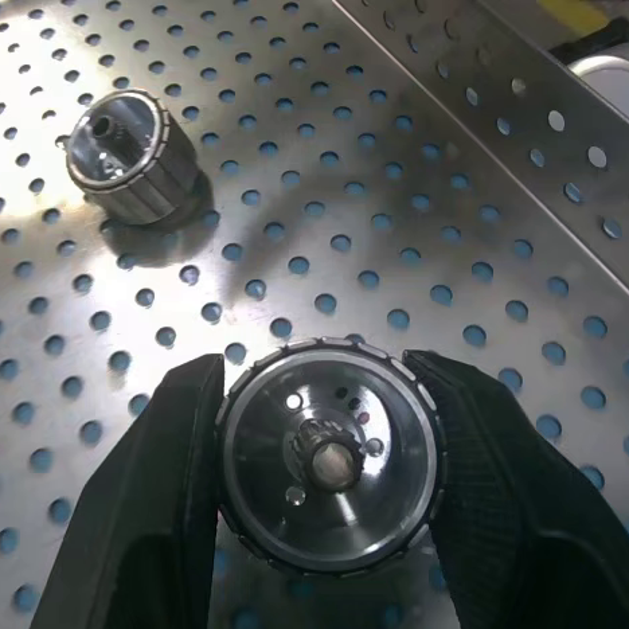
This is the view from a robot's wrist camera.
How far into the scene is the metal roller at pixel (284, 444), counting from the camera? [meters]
Estimated at 0.090 meters.
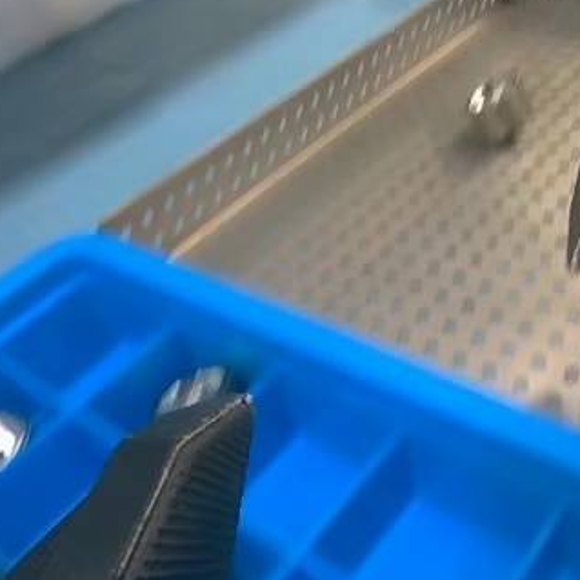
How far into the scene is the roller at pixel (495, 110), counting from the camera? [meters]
Estimated at 0.403 meters.
